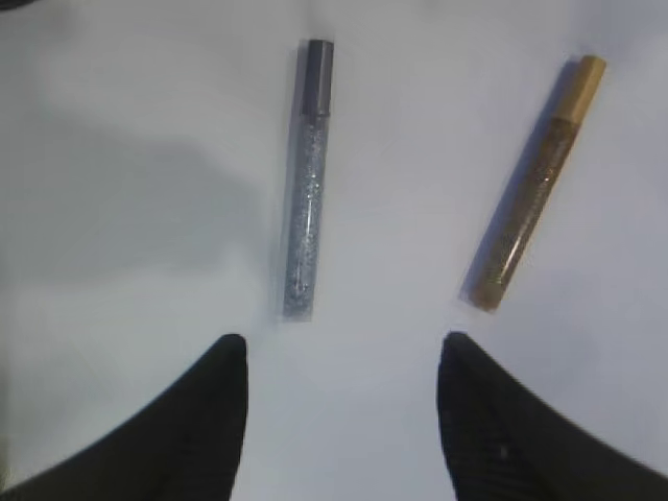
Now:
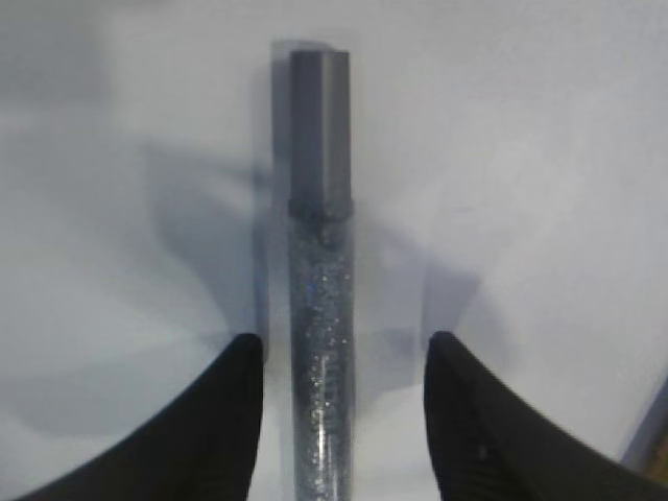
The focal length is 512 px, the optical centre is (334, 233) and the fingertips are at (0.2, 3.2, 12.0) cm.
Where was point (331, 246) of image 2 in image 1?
[318, 127]
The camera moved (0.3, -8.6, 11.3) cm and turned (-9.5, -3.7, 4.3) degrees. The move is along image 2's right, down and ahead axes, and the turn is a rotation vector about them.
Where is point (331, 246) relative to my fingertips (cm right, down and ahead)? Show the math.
Match in image 1: (318, 127)
Lens distortion: small
With the camera's turn undone = (318, 127) rotated by (9.5, 3.7, -4.3) degrees = (340, 35)
Parallax in y = 35 - 246 = -211 px
Pixels from centre = 35 - 233 = -198 px
Depth = (focal length * move down - pixels from centre * move ahead) / parallax = (512 * (-8.6) - (-198) * 11.3) / (-211) = (-4403.2 - (-2237.4)) / (-211) = -2165.8 / (-211) = 10.3 cm
Right of the camera = (x - centre x) * depth / focal length = (331 - 334) * 10.3 / 512 = -0.1 cm
Down from the camera = (y - centre y) * depth / focal length = (246 - 233) * 10.3 / 512 = 0.3 cm
From the fingertips = (right, down, depth) - fingertips = (-0.1, 0.3, 10.3) - (0.2, 3.2, 12.0) = (-0.3, -2.9, -1.7) cm
Between the fingers? no
